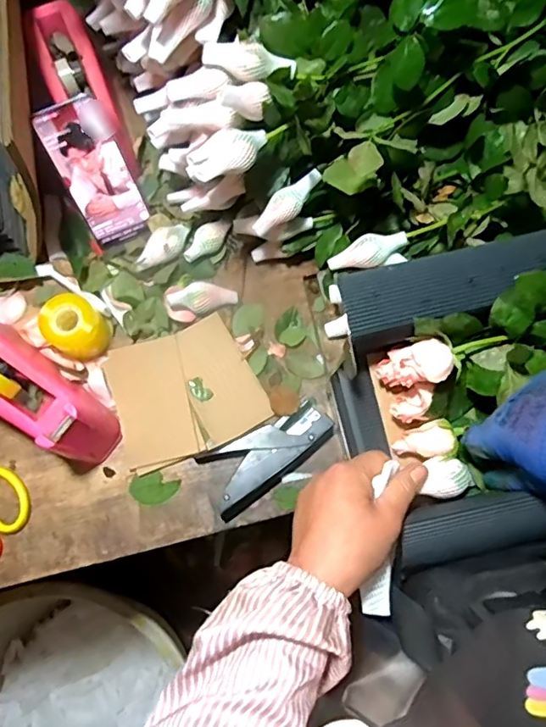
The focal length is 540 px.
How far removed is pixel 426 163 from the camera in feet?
1.92

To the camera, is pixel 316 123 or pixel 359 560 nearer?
pixel 359 560

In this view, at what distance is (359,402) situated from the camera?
19.03 inches

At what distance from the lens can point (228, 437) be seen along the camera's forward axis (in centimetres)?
59.5

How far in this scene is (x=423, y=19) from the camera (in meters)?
0.48

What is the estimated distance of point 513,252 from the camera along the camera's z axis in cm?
45.4

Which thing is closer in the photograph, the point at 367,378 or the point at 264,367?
the point at 367,378

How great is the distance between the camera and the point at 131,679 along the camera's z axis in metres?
1.15

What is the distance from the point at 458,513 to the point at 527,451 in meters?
0.10

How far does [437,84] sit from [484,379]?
0.32m

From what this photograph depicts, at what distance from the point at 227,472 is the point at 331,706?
0.836ft

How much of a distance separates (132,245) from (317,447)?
1.097 ft

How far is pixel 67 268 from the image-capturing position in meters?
0.64

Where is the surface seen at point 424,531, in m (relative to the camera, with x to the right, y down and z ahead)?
(0.125, 0.138, 0.441)

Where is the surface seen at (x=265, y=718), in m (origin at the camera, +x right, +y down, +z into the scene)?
(-0.004, 0.211, 0.317)

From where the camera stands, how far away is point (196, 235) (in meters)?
0.64

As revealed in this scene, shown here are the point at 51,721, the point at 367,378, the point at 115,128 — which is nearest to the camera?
the point at 367,378

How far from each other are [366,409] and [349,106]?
307 mm

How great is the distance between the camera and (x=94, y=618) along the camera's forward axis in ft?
3.89

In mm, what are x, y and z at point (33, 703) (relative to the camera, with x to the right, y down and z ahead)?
(-507, 720, 1133)

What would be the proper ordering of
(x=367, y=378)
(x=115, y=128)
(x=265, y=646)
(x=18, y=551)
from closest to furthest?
(x=265, y=646)
(x=367, y=378)
(x=18, y=551)
(x=115, y=128)

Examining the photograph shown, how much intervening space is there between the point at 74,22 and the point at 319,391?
0.53 metres

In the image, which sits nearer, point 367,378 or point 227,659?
point 227,659
